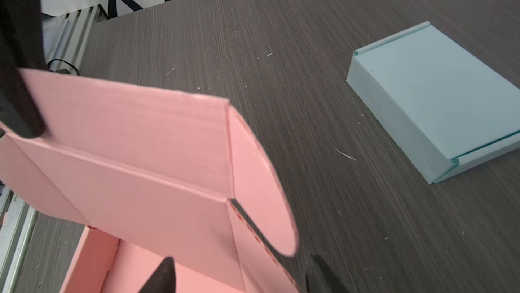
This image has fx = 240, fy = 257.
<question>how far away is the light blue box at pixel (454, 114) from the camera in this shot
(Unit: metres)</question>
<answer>Approx. 0.225 metres.</answer>
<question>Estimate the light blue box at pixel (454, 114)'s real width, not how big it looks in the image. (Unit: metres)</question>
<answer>Approx. 0.155 metres.</answer>
